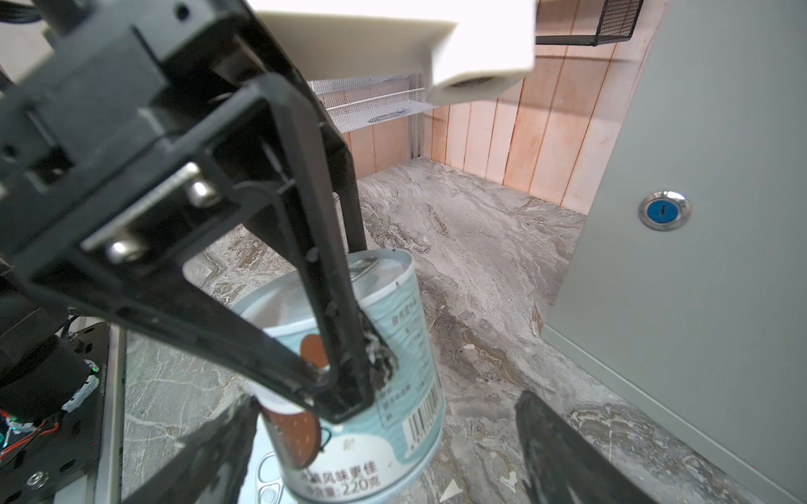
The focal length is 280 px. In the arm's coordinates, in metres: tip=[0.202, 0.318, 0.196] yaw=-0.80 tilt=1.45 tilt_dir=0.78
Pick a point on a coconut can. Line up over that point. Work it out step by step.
Coconut can: pixel (357, 460)
Where the gripper would land: (380, 407)
Gap right in the picture ≈ -0.008 m
Gap up in the picture ≈ -0.014 m
Picture right, in the arm's axes = (cos(yaw), sin(yaw)) = (cos(-0.80), sin(-0.80)) = (0.697, -0.717)
Picture up, in the arm's axes = (-sin(yaw), cos(yaw)) = (0.717, 0.697)
Move = gap right · picture right + gap up · picture up = -0.008 · (0.697, -0.717) + (-0.014) · (0.717, 0.697) = (-0.016, -0.004) m
New position = tip + move = (0.202, 0.318) + (-0.016, -0.004) = (0.186, 0.314) m
Distance to move = √((-0.016)² + (-0.004)²) = 0.016 m
Already lined up (within 0.02 m)? 0.016 < 0.02, so yes
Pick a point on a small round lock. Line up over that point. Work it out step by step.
Small round lock: pixel (665, 211)
Where the gripper would land: (380, 407)
Gap right in the picture ≈ 0.198 m
Gap up in the picture ≈ 0.120 m
Picture right, in the arm's axes = (cos(yaw), sin(yaw)) = (cos(-0.80), sin(-0.80)) = (0.697, -0.717)
Picture up, in the arm's axes = (-sin(yaw), cos(yaw)) = (0.717, 0.697)
Move = gap right · picture right + gap up · picture up = 0.198 · (0.697, -0.717) + 0.120 · (0.717, 0.697) = (0.224, -0.058) m
New position = tip + move = (0.202, 0.318) + (0.224, -0.058) = (0.426, 0.260) m
Distance to move = √(0.224² + (-0.058)²) = 0.231 m
Already lined up (within 0.02 m)? 0.231 ≥ 0.02, so no
